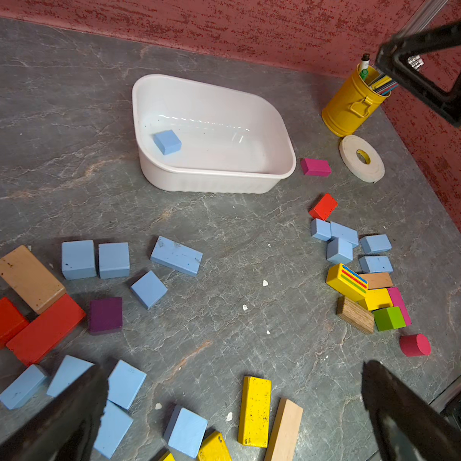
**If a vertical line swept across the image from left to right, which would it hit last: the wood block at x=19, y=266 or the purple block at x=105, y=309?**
The purple block

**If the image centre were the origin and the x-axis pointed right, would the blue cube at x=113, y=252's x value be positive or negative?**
Negative

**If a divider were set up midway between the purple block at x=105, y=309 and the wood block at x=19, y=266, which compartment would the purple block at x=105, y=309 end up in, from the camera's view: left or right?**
Right

